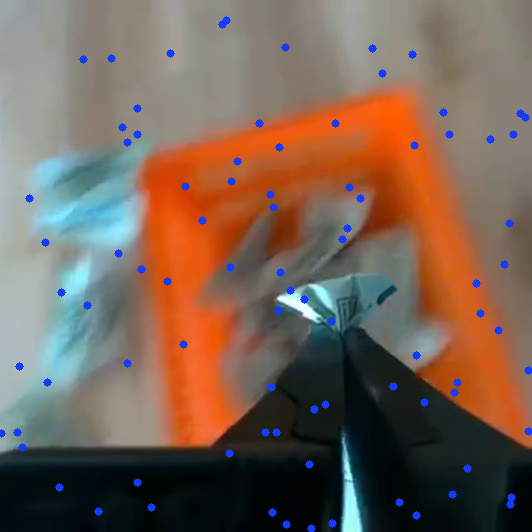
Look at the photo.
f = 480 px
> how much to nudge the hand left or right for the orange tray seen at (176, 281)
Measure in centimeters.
left by 5.9 centimetres
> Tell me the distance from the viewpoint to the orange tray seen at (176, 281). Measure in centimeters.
18.9 centimetres
